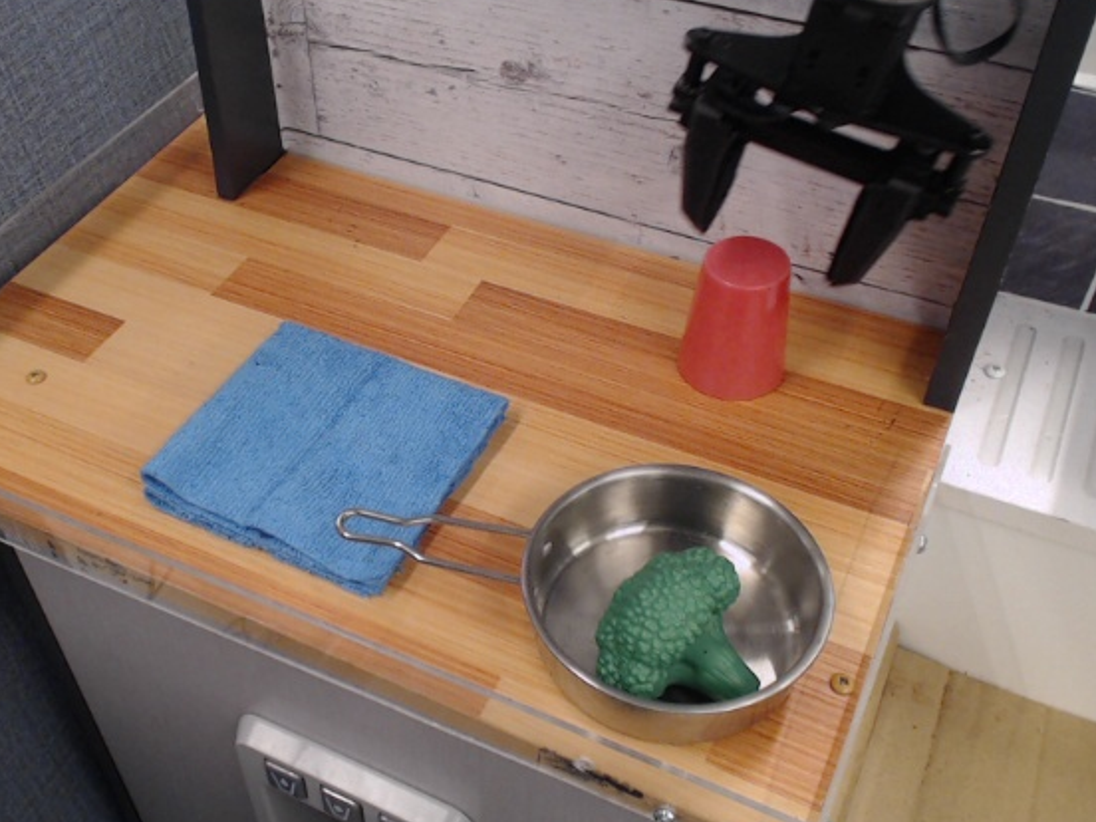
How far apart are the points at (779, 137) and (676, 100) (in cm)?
3.8
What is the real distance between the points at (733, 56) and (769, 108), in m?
0.03
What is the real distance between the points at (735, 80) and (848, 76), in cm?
4.4
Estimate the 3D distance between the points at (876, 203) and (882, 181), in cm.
0.8
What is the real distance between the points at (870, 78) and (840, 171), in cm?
4.1
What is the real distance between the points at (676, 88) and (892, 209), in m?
0.08
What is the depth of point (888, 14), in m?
0.35
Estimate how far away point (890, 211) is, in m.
0.39
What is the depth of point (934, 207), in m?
0.40
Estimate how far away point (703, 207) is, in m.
0.43
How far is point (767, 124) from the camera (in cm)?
40.4
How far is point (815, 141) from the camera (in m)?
0.40
